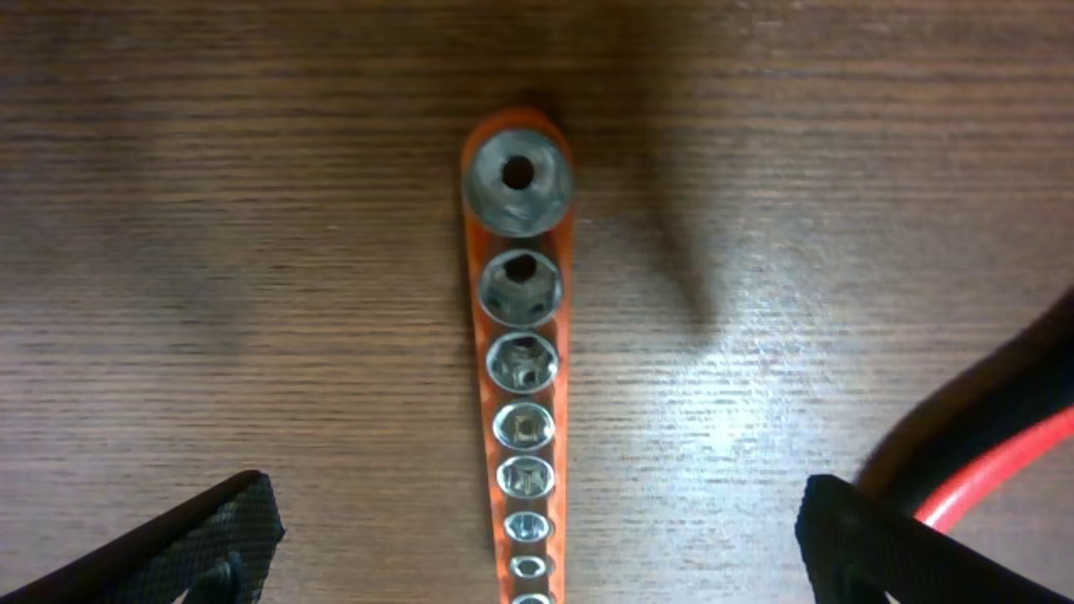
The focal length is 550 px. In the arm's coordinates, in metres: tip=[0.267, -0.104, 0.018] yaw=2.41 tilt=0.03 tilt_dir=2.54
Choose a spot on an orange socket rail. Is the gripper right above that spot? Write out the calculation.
Orange socket rail: at (516, 151)
Where the gripper would land: (530, 464)
Gap right in the picture ≈ -0.003 m
Gap up in the picture ≈ 0.058 m
Picture right, in the arm's axes = (cos(yaw), sin(yaw)) = (cos(2.41), sin(2.41)) = (-0.744, 0.668)
Picture up, in the arm's axes = (-sin(yaw), cos(yaw)) = (-0.668, -0.744)
Move = gap right × picture right + gap up × picture up = -0.003 × (-0.744, 0.668) + 0.058 × (-0.668, -0.744) = (-0.037, -0.045) m
Target = tip + move = (0.267, -0.104) + (-0.037, -0.045) = (0.230, -0.149) m
Length of the move = √((-0.037)² + (-0.045)²) = 0.058 m
Lined up (within 0.02 m)? 0.058 ≥ 0.02, so no
